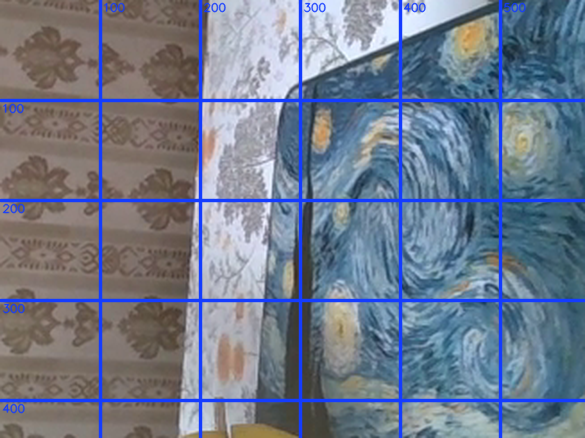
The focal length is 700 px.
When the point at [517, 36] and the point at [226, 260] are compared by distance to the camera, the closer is the point at [517, 36].
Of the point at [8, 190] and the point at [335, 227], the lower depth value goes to the point at [335, 227].
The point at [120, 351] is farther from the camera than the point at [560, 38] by 64.1 cm.
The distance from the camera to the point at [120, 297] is 75.3 cm.
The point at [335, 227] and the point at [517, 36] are 7.7 cm apart.
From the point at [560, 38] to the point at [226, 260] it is 46.4 cm.
